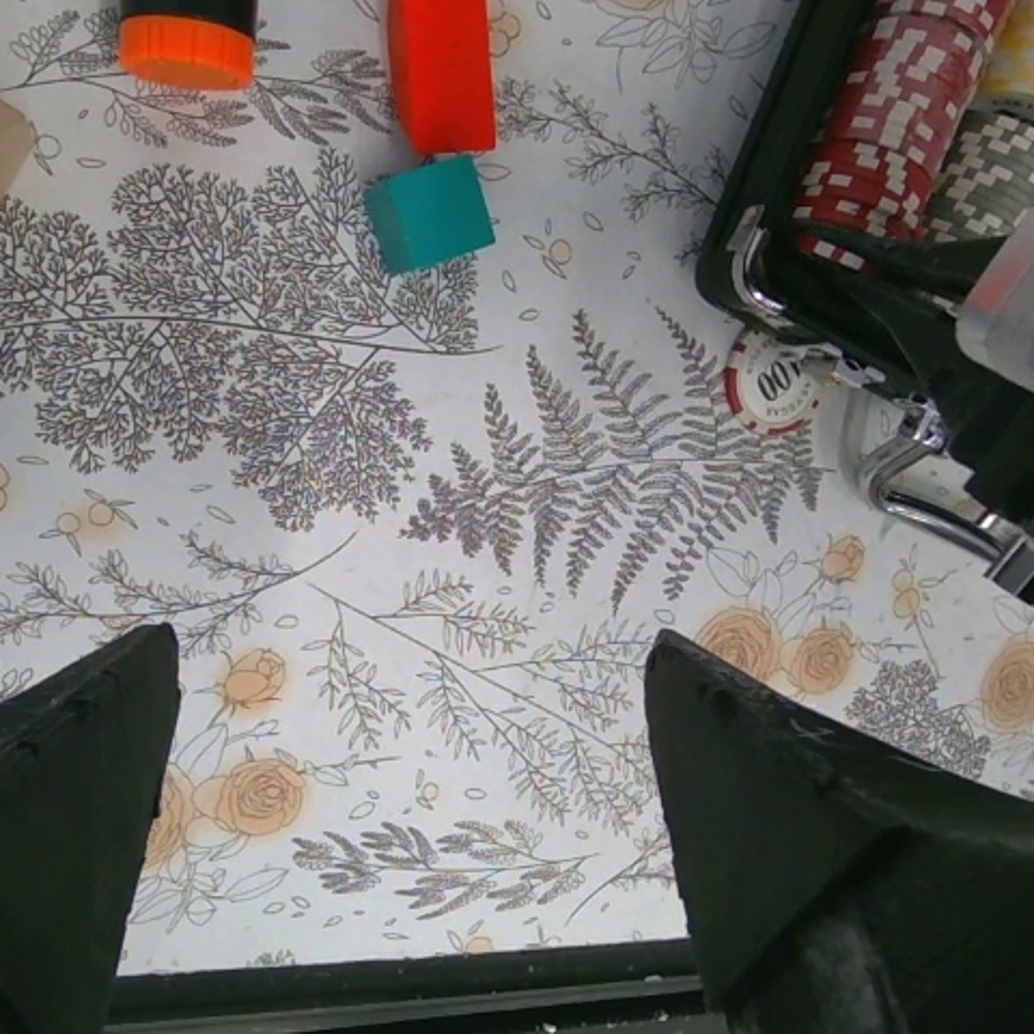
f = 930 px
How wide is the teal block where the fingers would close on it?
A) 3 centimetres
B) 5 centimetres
A
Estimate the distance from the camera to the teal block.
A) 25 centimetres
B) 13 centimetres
A
